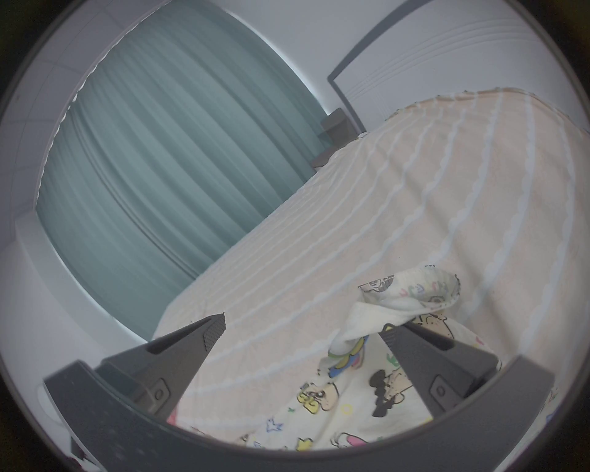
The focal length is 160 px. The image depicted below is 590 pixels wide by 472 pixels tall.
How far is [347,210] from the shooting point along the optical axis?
1.282 ft

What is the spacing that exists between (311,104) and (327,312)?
1.407 metres

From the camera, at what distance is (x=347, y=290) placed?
0.234m

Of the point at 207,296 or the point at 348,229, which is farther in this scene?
the point at 207,296

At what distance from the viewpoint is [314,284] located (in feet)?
0.957

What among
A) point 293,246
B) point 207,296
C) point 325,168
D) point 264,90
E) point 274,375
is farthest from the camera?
point 264,90

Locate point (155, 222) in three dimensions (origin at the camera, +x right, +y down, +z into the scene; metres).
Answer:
(-1.133, -0.113, 1.031)

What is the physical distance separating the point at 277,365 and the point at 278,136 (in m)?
1.297

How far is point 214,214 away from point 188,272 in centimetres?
58.2

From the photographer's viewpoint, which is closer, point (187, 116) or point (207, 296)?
point (207, 296)

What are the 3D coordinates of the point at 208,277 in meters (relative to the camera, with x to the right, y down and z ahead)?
(-0.495, 0.235, 0.826)

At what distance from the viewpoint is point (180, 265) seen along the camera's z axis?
3.882 feet

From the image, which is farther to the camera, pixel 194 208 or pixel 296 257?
pixel 194 208

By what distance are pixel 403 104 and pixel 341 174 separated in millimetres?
488

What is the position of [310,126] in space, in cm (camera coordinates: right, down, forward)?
(13.0, -88.5, 113.1)

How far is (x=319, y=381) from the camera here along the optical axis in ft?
0.492

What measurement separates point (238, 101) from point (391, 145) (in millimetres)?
1142

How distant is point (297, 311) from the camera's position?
0.872ft

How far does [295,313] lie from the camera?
0.265 meters

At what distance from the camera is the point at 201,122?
877 millimetres

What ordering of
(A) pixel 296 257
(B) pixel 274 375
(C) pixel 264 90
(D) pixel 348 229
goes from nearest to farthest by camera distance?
(B) pixel 274 375
(D) pixel 348 229
(A) pixel 296 257
(C) pixel 264 90

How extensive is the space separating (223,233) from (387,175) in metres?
1.193

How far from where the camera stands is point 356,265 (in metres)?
0.258
